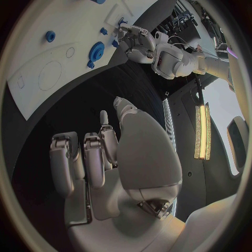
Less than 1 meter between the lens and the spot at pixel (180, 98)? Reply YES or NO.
NO
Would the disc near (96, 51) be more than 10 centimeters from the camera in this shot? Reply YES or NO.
YES
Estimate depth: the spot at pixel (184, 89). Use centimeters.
It's about 168.2 centimeters away.
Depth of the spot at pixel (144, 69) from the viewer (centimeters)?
About 208.9 centimeters from the camera.
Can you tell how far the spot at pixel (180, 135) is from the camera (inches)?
About 52.1 inches.
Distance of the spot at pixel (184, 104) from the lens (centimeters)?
151.1 centimeters.
